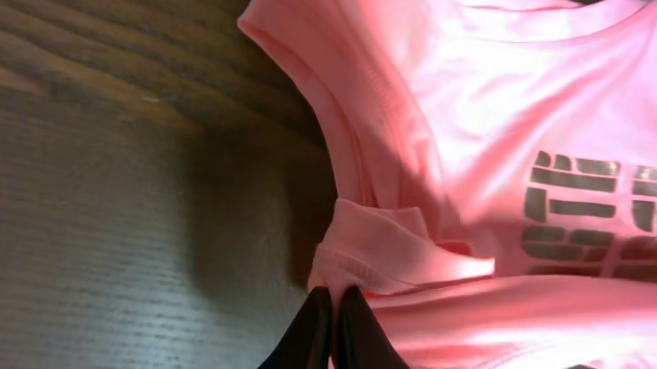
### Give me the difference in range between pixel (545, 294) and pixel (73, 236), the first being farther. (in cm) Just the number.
4.9

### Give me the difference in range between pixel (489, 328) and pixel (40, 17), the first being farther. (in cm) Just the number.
3.6

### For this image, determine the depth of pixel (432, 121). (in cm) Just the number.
17.2

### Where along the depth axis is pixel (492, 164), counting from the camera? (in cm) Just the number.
18.3

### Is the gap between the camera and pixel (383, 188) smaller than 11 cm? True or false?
False.

